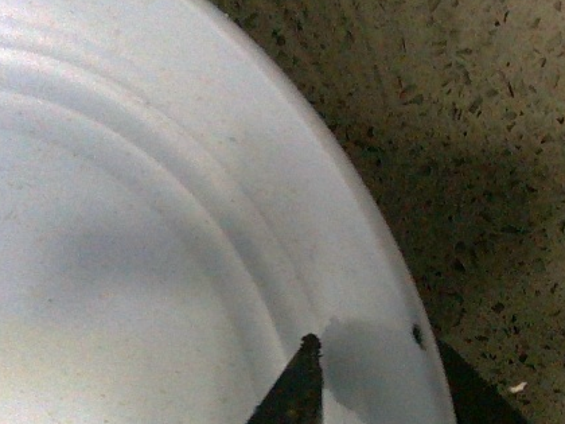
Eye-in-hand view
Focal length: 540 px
Q1. Need depth of the surface at (62,337) from the camera. Reply in plain English.
A1. 11.7cm, roughly.

Q2. Not the pixel distance, the real one: how far is the surface at (277,129) from the surface at (353,150)? Reply in plain English.
A2. About 3.5cm, straight-line.

Q3. Quick one: the surface at (346,174) or the surface at (498,276), which is farther out from the camera? Reply in plain English.
A3. The surface at (498,276) is farther.

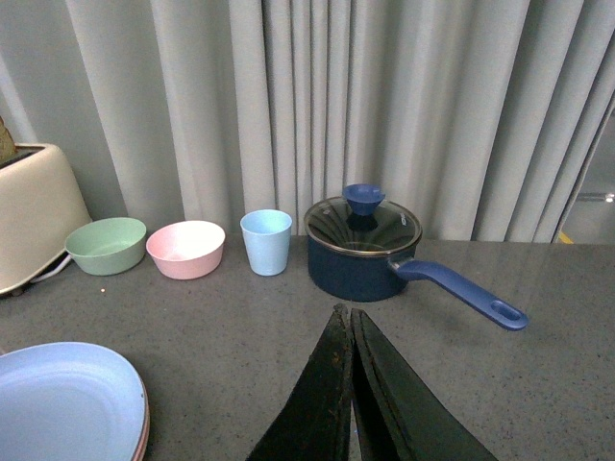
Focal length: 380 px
Q4. Need depth of the surface at (515,389) from the camera. Reply in plain English.
A4. 41.8cm, roughly.

Q5. Not the pixel distance, the real one: how far is the surface at (432,243) from the surface at (515,389)? Reply in plain English.
A5. About 32.0cm, straight-line.

Q6. Quick one: the surface at (147,100) or the surface at (33,359), which is farther out from the camera? Reply in plain English.
A6. The surface at (147,100) is farther.

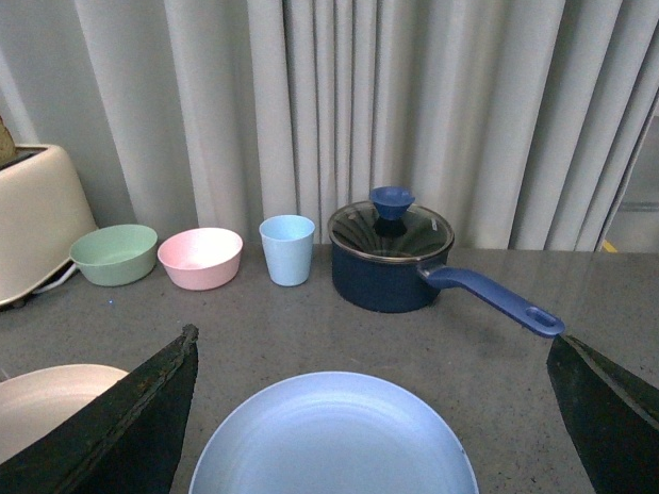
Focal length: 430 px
Q7. Need depth of the surface at (427,346) from the camera. Reply in plain English.
A7. 50.4cm, roughly.

Q8. Not the pixel distance, the real one: how far is the surface at (427,346) from the surface at (281,237)? Reply in plain English.
A8. About 26.3cm, straight-line.

Q9. Quick one: the surface at (281,237) or the surface at (142,486), which is farther out from the camera? Reply in plain English.
A9. The surface at (281,237) is farther.

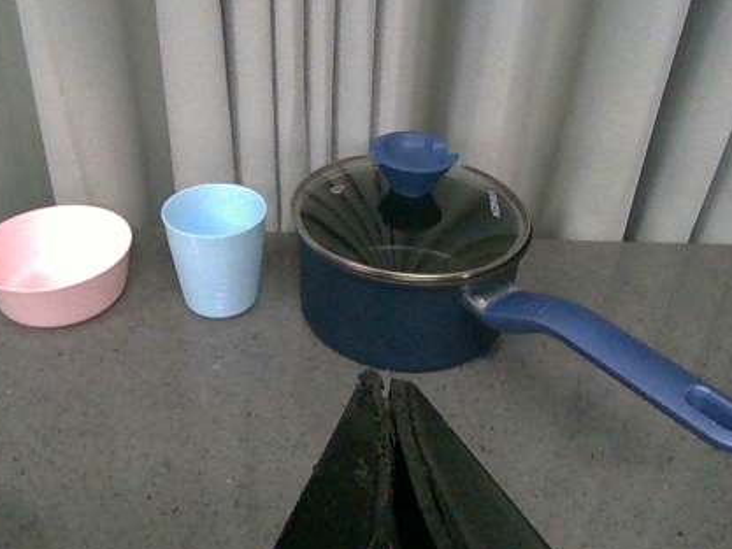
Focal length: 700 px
Q10. Need depth of the surface at (703,456) from the camera. Reply in plain English.
A10. 45.3cm, roughly.

Q11. Not the pixel distance, the real one: how far is the surface at (71,414) from the surface at (711,169)? Reply in plain English.
A11. About 55.2cm, straight-line.

Q12. Quick one: the surface at (680,104) or the surface at (9,392), which is farther out from the camera? Reply in plain English.
A12. The surface at (680,104) is farther.

